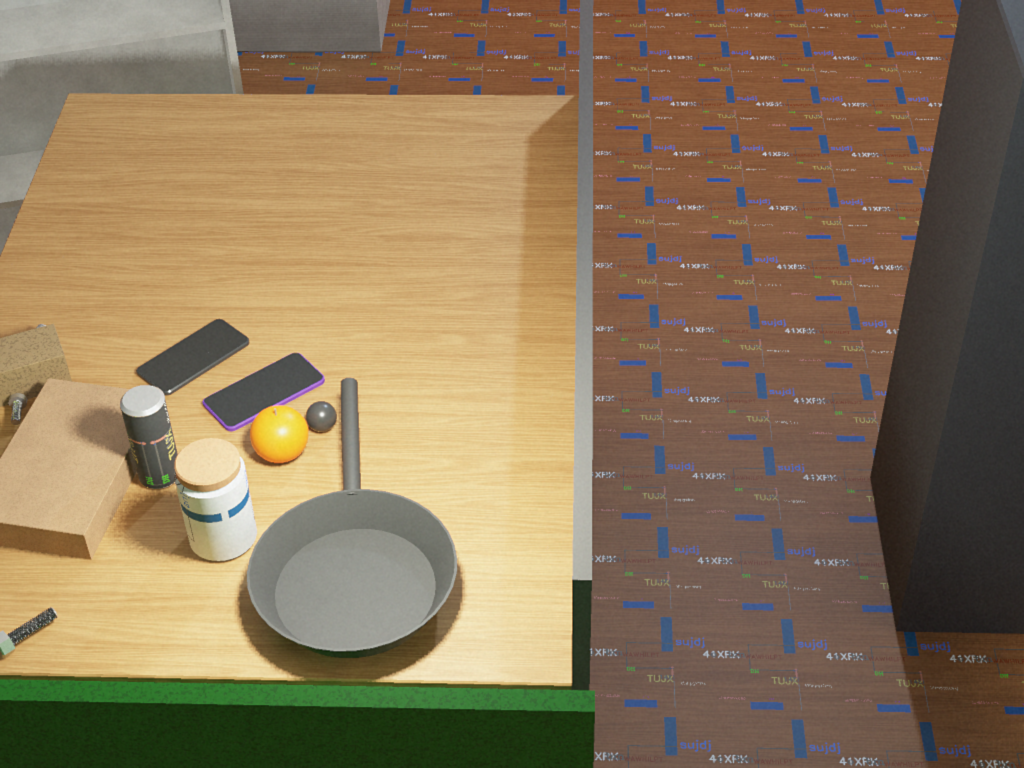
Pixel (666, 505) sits 2.90m from the camera.
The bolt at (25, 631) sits 1.83m from the camera.
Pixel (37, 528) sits 1.91m from the camera.
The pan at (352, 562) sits 1.91m from the camera.
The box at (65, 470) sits 1.97m from the camera.
